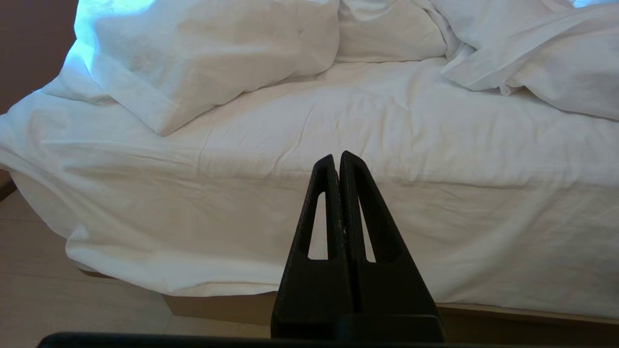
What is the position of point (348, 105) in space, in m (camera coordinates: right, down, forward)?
(0.057, -0.106, 0.459)

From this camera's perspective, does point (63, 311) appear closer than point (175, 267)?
No

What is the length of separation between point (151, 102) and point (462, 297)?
0.538m

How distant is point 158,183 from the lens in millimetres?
465

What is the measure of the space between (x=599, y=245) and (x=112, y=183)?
68.1 centimetres

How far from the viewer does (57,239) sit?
102.0cm

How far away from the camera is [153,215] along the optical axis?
1.663 feet

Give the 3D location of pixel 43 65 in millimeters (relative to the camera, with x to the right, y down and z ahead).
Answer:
(-1137, -480, 1343)

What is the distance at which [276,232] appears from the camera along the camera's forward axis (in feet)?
1.584

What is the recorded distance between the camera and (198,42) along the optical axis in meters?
0.441

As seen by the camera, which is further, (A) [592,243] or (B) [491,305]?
(B) [491,305]

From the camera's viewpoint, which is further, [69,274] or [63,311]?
[69,274]

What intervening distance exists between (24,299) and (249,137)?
93.5 cm

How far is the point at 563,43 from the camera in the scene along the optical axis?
1.376 feet

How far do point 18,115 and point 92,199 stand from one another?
0.597 feet

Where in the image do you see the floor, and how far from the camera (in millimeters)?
(73,300), 868 millimeters

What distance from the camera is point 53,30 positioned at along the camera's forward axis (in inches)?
54.47

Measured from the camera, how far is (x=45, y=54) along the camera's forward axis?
1.350 m
